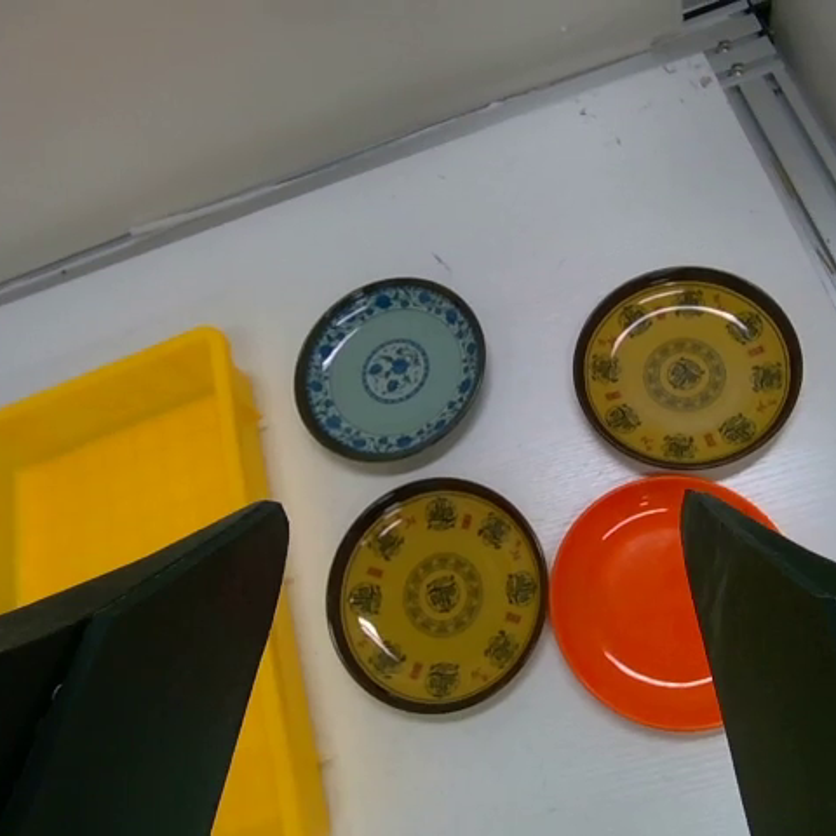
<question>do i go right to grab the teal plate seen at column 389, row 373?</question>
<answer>No.</answer>
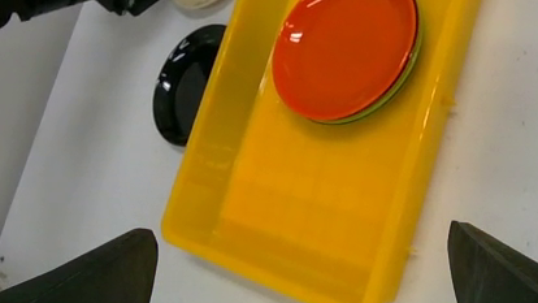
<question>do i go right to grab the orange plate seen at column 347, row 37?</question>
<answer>Yes.</answer>
